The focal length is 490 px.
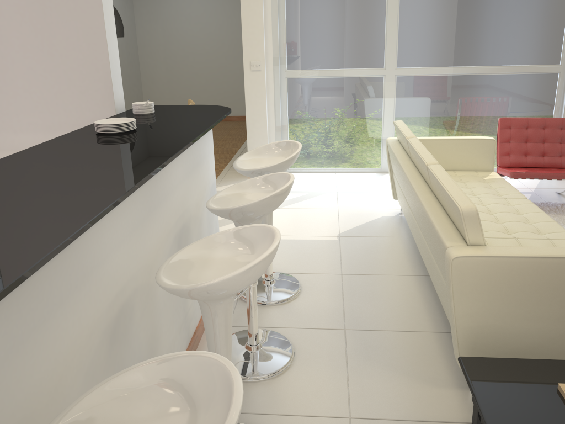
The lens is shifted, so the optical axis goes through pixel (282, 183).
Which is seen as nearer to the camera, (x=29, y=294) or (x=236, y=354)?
(x=29, y=294)

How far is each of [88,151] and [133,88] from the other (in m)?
8.07

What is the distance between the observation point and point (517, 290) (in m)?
2.15

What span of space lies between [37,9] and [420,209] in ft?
8.69

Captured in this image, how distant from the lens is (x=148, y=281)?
2041mm

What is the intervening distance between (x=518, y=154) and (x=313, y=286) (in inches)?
113

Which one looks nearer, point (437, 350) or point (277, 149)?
point (437, 350)

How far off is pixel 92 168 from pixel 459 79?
193 inches

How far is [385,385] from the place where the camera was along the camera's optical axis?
243 cm

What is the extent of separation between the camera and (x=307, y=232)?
432 cm

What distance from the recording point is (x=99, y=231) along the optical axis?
1598mm

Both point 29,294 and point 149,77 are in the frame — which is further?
point 149,77

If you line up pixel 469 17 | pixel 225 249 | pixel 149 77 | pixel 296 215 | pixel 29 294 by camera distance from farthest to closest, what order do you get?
1. pixel 149 77
2. pixel 469 17
3. pixel 296 215
4. pixel 225 249
5. pixel 29 294

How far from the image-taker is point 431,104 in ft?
19.1

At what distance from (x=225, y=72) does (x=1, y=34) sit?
7.00 metres

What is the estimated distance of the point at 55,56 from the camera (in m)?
3.11

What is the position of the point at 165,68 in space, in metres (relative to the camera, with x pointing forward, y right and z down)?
(10.03, -2.41, -2.36)

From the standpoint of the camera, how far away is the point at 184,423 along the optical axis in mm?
1033

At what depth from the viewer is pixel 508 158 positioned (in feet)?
16.3

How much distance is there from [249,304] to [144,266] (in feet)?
2.46

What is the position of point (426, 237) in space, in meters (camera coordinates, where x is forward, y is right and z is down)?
(2.92, 0.86, 0.33)

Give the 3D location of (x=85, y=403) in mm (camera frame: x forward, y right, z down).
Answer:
(1089, -439, 492)

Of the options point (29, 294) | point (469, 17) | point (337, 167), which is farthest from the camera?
point (337, 167)
